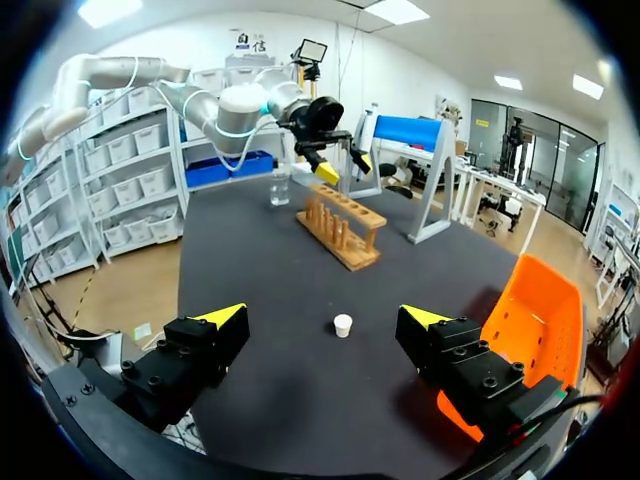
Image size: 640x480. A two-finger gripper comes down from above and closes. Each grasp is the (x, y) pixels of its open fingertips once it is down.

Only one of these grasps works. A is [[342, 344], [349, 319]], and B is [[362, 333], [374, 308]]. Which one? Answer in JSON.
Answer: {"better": "A", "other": "misses"}

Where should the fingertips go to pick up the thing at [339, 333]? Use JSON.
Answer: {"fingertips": [[326, 329], [358, 331]]}

